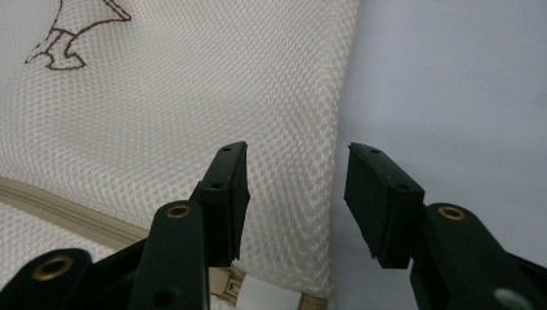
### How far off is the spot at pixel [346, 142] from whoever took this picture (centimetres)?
14.0 cm

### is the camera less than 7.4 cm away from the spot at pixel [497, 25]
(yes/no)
No

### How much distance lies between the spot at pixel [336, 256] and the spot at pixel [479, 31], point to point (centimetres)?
14.7 cm

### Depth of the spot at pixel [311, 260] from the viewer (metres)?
0.090 m

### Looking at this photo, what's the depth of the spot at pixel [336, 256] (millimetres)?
120 mm

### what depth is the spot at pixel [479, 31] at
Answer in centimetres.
15.5 cm

